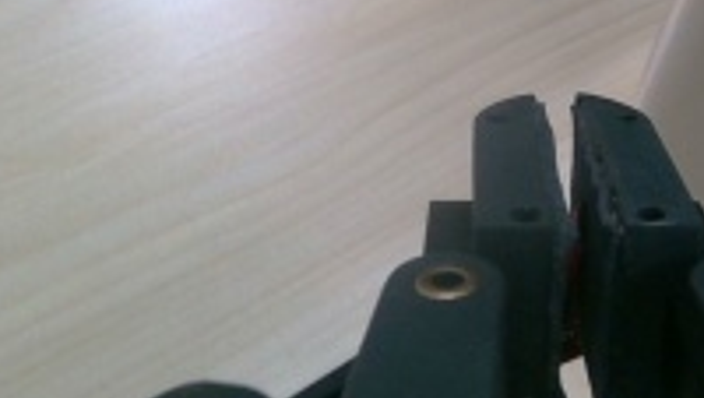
So how far away from us is the surface at (x=96, y=110) in this picture?
Answer: About 11.1 inches
What's the camera depth reading for the surface at (x=441, y=68)?
Answer: About 11.9 inches
Find the depth of the surface at (x=582, y=1).
Answer: About 13.1 inches
